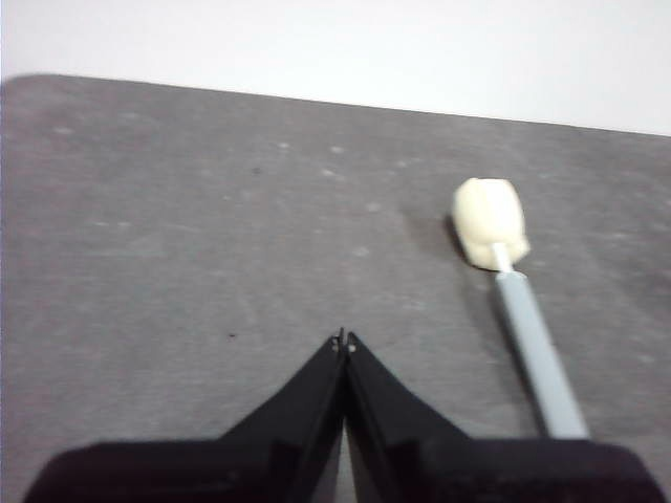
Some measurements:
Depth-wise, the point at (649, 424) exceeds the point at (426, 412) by 0.19 m.
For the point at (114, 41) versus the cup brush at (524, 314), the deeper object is the point at (114, 41).
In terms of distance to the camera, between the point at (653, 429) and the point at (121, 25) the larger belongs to the point at (121, 25).
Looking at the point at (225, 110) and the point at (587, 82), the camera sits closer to the point at (225, 110).
